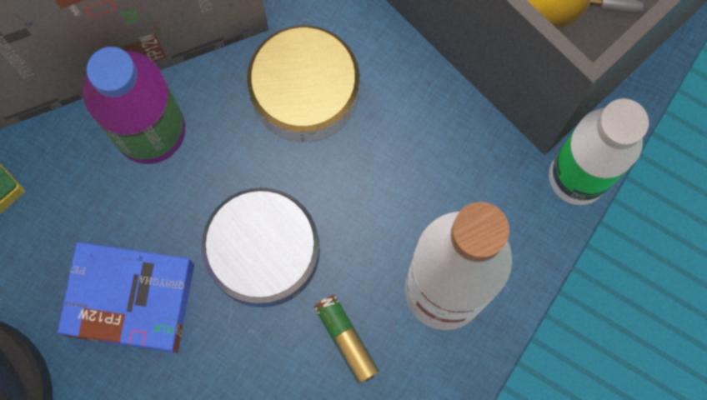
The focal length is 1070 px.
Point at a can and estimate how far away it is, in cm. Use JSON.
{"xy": [303, 83], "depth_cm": 79.5}
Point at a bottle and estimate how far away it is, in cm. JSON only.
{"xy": [599, 152], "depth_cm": 70.0}
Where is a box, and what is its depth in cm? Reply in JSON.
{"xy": [126, 297], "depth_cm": 76.6}
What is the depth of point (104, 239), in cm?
80.4
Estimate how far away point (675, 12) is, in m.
0.710
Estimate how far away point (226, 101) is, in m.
0.829
